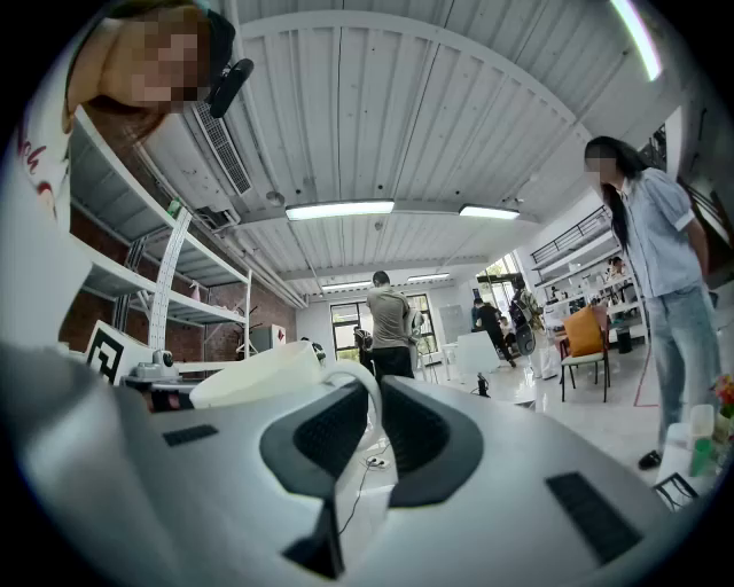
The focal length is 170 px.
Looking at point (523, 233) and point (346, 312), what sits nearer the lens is point (523, 233).
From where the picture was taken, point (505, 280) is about 5.5 m away.
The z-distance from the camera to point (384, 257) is 3.9 m.
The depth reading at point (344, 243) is 3.2 m.
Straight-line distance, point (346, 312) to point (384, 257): 2.3 m.
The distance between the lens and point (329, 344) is 5.1 m.
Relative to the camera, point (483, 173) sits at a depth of 1.9 m.
